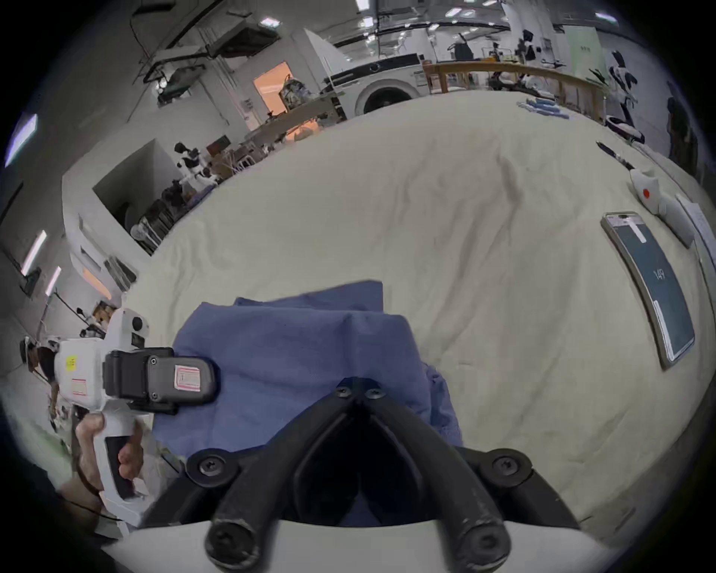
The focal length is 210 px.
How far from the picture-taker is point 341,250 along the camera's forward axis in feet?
0.70

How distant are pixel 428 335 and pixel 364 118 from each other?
894 mm

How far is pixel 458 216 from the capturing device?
18.1cm

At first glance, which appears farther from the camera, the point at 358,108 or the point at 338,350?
the point at 358,108

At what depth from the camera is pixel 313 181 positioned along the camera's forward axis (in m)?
0.36

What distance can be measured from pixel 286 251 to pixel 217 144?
620.7 centimetres

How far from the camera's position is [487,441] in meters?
0.08

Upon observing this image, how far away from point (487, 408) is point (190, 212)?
139.9 centimetres

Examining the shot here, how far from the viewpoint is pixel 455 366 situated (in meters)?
0.11

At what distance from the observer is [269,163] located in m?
0.73

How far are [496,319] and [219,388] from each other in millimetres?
213

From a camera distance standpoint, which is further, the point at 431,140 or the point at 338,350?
the point at 431,140

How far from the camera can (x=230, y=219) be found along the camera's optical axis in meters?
0.44

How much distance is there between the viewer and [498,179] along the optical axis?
190 millimetres

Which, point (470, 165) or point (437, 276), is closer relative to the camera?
point (437, 276)

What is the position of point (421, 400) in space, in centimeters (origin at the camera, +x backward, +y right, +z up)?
(-8.1, 2.8, -4.9)

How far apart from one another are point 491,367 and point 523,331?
0.105 ft

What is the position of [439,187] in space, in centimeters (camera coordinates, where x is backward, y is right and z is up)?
(-21.6, 9.4, 11.4)

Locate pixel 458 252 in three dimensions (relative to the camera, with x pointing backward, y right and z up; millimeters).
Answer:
(-158, 81, 28)

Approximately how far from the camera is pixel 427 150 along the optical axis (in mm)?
288

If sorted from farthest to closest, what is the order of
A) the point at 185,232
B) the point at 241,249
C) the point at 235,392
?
the point at 185,232 > the point at 241,249 > the point at 235,392

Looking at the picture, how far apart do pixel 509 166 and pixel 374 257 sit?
0.717ft

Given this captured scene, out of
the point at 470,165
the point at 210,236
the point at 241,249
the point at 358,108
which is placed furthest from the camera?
the point at 358,108
